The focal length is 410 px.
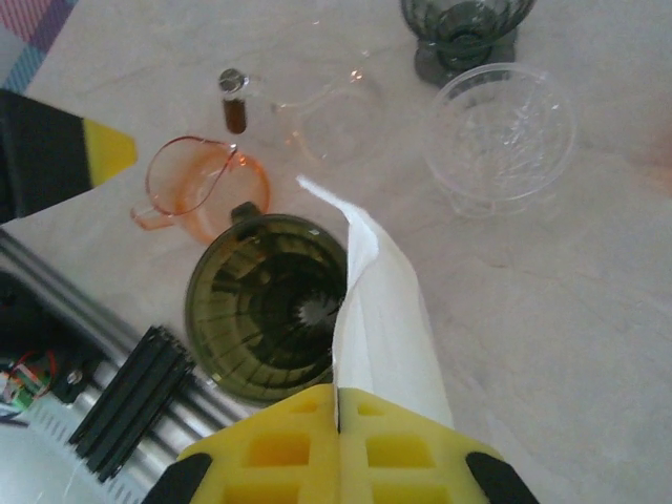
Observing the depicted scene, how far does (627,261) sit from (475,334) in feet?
0.439

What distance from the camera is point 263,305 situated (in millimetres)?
281

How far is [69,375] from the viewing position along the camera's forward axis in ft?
1.467

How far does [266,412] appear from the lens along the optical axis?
0.254 feet

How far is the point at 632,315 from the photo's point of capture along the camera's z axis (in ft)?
1.058

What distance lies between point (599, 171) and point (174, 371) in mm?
431

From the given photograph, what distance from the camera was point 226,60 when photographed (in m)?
0.484

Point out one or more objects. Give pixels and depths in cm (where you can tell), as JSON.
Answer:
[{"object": "clear glass dripper", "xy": [502, 131]}, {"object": "dark green dripper", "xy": [267, 305], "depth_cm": 28.4}, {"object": "folded white coffee filter", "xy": [385, 305]}]

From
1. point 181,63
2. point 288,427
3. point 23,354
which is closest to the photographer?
point 288,427

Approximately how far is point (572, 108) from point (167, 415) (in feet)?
1.601

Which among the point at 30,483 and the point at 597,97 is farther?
the point at 30,483

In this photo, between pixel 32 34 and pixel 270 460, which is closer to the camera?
pixel 270 460

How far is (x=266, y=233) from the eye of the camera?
0.246 meters

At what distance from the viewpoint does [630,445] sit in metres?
0.308

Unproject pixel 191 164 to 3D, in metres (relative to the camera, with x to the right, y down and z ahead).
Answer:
(-0.156, -0.100, 0.460)

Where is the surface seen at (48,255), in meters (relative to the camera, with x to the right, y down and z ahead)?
(-0.350, 0.003, 0.507)

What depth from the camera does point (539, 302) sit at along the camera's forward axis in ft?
1.127

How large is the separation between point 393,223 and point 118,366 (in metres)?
0.335
